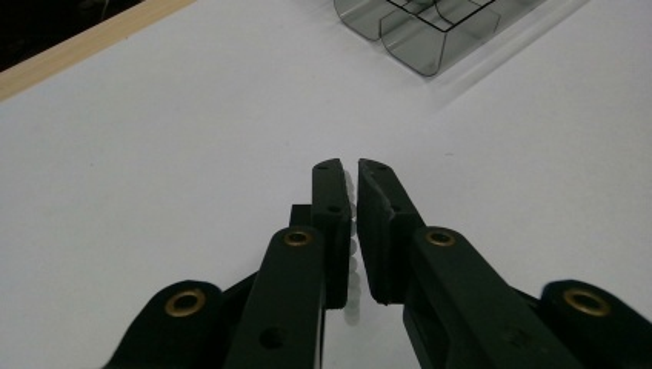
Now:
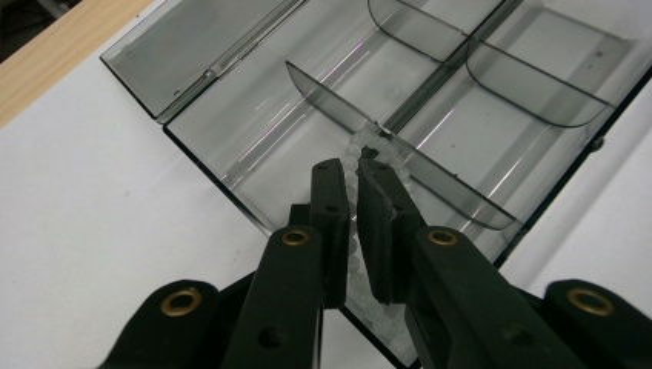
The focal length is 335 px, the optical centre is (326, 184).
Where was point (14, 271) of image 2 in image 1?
[215, 56]
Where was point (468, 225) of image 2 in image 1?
[475, 39]
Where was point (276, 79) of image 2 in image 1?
out of view
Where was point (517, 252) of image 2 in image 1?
[500, 51]
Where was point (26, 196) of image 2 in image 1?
[220, 27]
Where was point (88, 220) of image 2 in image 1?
[258, 37]
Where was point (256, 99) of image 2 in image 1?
out of view
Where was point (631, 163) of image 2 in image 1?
[565, 19]
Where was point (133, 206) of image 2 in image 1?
[285, 32]
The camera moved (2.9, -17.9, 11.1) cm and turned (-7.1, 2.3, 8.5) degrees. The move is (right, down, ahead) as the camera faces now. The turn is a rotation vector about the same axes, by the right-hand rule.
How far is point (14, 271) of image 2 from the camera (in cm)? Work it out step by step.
Same point in image 1: (215, 56)
Lens distortion: small
Without the rotation = (215, 56) rotated by (7.1, -2.3, -8.5) degrees = (171, 24)
Parallax in y = 24 - 271 = -247 px
Pixels from centre = 24 - 184 = -160 px
Depth = (focal length * move down - pixels from centre * move ahead) / parallax = (335 * (-17.9) - (-160) * 11.1) / (-247) = (-5996.5 - (-1776)) / (-247) = -4220.5 / (-247) = 17.1 cm
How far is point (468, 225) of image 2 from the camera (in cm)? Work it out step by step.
Same point in image 1: (475, 39)
Lens distortion: small
Without the rotation = (475, 39) rotated by (7.1, -2.3, -8.5) degrees = (442, -32)
Parallax in y = -32 - 225 = -257 px
Pixels from centre = -32 - 184 = -216 px
Depth = (focal length * move down - pixels from centre * move ahead) / parallax = (335 * (-17.9) - (-216) * 11.1) / (-257) = (-5996.5 - (-2397.6)) / (-257) = -3598.9 / (-257) = 14.0 cm
